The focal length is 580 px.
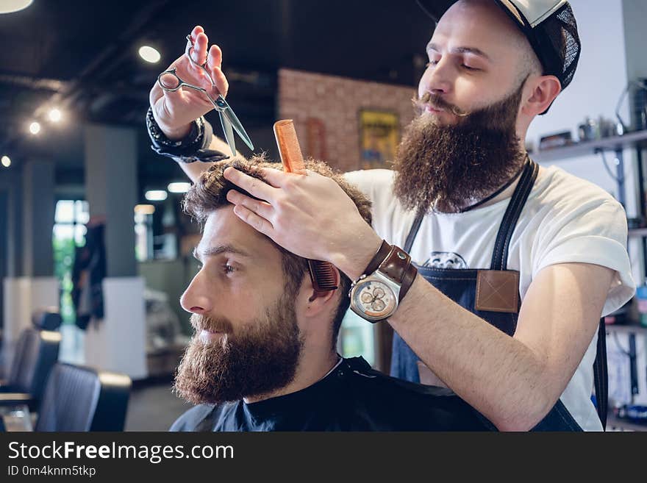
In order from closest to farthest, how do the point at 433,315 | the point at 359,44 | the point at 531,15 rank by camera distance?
the point at 433,315 → the point at 531,15 → the point at 359,44

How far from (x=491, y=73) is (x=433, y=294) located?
1.58 feet

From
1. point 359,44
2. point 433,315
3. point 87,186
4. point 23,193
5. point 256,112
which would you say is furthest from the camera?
point 23,193

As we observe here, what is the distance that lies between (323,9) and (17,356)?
3302mm

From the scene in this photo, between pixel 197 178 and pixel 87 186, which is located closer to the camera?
pixel 197 178

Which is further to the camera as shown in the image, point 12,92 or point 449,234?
point 12,92

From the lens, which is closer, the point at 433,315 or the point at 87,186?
the point at 433,315

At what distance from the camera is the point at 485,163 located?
116 centimetres

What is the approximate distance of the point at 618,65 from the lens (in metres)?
1.65

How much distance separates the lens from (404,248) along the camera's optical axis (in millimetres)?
1315

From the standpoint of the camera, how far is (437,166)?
3.81ft

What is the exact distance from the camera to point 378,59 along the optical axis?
522 centimetres

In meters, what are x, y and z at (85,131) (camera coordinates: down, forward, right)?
(-1.43, 7.54, -3.11)

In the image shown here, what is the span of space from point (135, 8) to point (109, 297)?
395 cm

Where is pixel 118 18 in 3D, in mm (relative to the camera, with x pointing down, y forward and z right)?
(-1775, 4582, -1632)

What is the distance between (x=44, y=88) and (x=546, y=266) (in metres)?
6.31

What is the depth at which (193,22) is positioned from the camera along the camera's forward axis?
4.27m

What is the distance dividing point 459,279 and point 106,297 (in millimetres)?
6754

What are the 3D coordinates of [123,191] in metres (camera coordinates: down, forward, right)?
(-0.63, 7.27, -2.52)

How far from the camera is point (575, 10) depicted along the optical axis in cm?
127

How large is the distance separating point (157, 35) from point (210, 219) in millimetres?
3834

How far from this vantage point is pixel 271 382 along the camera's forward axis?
3.76 feet

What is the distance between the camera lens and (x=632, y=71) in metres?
1.77
